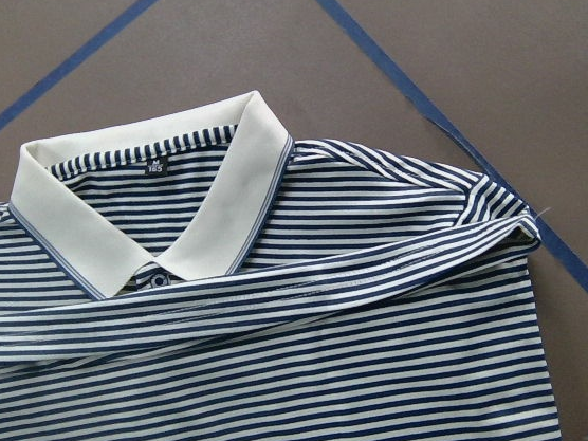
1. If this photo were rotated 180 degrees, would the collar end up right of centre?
yes
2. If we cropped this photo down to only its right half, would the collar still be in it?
no
